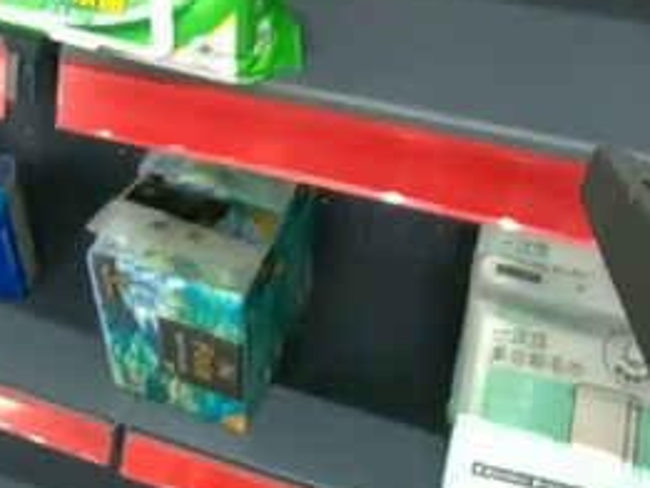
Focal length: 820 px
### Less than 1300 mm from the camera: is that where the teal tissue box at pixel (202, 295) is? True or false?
true

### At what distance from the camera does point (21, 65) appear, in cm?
Somewhere near 43.9 cm.

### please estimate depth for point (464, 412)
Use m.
0.692 m, roughly.

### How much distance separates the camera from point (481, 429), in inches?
Roughly 27.1 in from the viewpoint.

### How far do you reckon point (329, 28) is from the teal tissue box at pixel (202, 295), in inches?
Just about 9.0 in.

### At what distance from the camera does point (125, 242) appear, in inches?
The camera is 24.1 in from point (125, 242).

